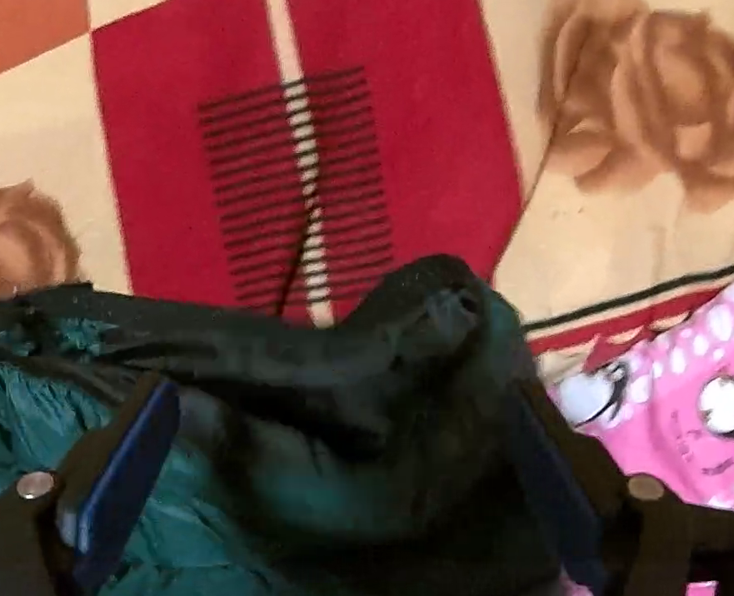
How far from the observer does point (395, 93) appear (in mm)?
288

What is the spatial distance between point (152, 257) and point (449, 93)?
214 mm

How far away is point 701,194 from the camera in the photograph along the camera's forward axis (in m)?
0.292

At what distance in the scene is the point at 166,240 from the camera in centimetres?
30.6

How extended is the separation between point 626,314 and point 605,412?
0.069 m

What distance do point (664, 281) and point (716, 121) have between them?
126 millimetres

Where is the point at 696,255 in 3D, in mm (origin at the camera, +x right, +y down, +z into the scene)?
(223, -23, 294)

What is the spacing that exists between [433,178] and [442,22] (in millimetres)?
98

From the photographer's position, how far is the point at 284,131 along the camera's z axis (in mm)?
293

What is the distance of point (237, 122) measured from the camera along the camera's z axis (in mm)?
291

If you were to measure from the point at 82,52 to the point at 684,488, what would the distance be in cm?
47.0

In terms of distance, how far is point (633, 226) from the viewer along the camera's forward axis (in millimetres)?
302

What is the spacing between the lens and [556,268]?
307mm

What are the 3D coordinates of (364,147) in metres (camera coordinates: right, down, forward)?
(-0.001, -0.090, 0.296)

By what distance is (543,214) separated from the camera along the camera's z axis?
30.4cm

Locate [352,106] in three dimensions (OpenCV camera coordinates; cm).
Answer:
(-0.8, -11.4, 29.1)

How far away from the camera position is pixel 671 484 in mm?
249

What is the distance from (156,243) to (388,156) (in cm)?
15.7
